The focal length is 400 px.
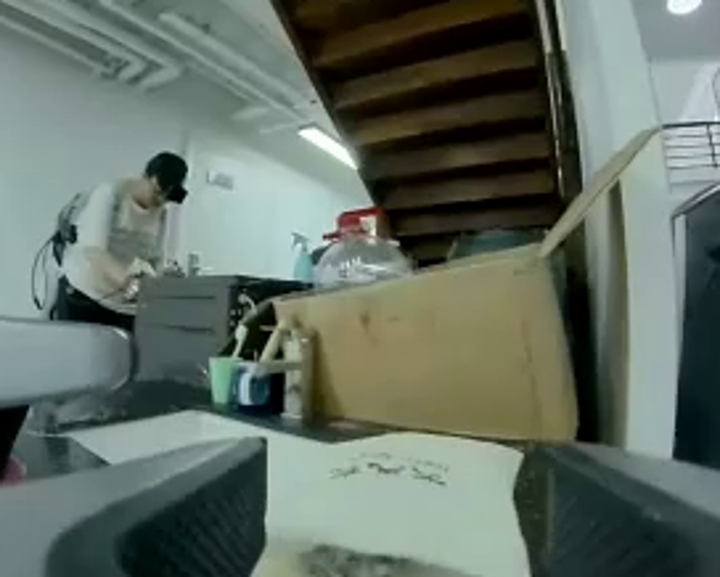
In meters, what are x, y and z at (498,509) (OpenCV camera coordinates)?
(0.103, 0.172, 0.281)

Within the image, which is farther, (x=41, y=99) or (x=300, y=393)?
(x=41, y=99)

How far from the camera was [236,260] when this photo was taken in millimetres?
3390

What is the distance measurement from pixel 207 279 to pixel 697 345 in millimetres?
1323

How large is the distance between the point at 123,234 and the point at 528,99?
2.112m

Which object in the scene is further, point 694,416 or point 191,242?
point 191,242

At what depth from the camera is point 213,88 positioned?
119.69 inches

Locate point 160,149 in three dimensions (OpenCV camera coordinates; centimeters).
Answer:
(-148.7, -99.0, 269.5)

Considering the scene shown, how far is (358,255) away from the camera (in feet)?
3.114

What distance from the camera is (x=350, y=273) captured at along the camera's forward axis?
3.043 ft

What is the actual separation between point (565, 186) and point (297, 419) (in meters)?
2.194

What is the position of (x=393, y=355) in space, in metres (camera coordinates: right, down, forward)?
(0.057, 0.119, 0.699)

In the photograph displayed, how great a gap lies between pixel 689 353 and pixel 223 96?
3.509m

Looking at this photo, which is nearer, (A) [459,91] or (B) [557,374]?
(B) [557,374]

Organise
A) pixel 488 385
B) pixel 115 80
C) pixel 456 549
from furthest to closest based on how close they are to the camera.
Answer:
1. pixel 115 80
2. pixel 488 385
3. pixel 456 549

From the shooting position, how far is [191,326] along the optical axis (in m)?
1.190

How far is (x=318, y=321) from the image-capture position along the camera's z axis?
0.784 metres

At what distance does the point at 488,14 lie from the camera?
60.60 inches

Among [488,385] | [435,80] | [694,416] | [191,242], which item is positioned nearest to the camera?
[488,385]

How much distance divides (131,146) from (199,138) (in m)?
0.623

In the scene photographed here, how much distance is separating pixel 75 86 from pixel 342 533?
9.722 feet

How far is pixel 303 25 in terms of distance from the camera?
6.146 feet

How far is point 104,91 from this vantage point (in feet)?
7.458
